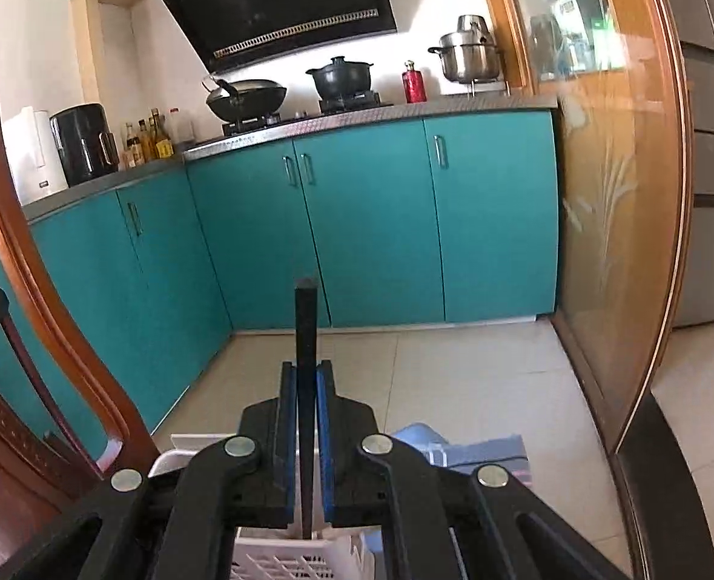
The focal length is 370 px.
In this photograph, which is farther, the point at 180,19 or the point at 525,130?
the point at 180,19

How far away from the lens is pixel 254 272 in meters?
1.347

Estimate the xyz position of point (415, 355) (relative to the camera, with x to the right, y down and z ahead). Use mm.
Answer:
(200, 222, 1244)

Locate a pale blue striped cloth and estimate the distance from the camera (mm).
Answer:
(472, 452), 352 mm

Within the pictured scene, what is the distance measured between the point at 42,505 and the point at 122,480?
0.301 metres

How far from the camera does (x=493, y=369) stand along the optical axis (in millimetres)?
1108

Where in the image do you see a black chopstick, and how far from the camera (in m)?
(306,401), 0.105 m

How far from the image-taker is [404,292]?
129.9 centimetres

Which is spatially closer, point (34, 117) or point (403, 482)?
point (403, 482)

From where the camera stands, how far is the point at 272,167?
1.160m

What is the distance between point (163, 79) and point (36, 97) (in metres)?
0.738

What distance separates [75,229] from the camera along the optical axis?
0.723m

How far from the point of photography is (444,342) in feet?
4.174

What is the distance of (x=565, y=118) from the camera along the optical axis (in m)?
0.923

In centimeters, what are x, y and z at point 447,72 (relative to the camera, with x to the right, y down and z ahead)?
(39.1, -86.8, 129.3)

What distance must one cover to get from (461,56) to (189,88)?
128.5 centimetres

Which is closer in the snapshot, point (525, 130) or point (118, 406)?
point (118, 406)

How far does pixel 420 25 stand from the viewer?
1.285 metres

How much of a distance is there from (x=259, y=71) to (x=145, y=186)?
834 millimetres

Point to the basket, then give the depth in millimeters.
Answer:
(302,576), 197 millimeters
